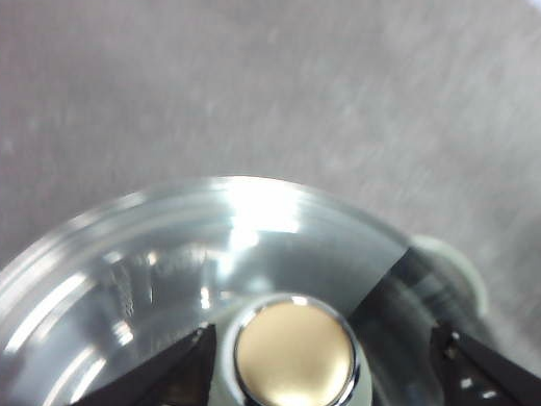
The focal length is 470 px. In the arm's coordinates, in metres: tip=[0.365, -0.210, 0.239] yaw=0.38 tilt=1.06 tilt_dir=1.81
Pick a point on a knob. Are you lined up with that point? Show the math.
Knob: pixel (294, 358)
Where the gripper would land if it went straight down: (304, 378)
Error right in the image ~ -0.003 m
Error up in the image ~ 0.006 m
Image right, in the arm's axes = (cos(yaw), sin(yaw)) = (cos(0.38), sin(0.38)) = (0.929, 0.371)
Image up, in the arm's axes = (-sin(yaw), cos(yaw)) = (-0.371, 0.929)
Move = error right * image right + error up * image up = -0.003 * (0.929, 0.371) + 0.006 * (-0.371, 0.929) = (-0.005, 0.004) m
Goal = tip + move = (0.365, -0.210) + (-0.005, 0.004) = (0.360, -0.206) m
Distance to move = sqrt((-0.005)**2 + 0.004**2) = 0.006 m
Lined up (within 0.02 m)? 0.006 < 0.02, so yes
